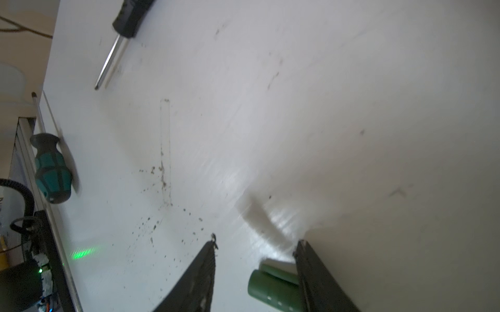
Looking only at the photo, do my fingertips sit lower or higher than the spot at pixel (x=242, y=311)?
higher
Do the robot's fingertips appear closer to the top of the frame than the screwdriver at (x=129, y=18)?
no
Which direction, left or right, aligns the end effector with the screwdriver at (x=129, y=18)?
left
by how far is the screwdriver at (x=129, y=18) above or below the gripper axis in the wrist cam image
11.5 centimetres up
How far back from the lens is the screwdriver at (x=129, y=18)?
~15.1 centimetres
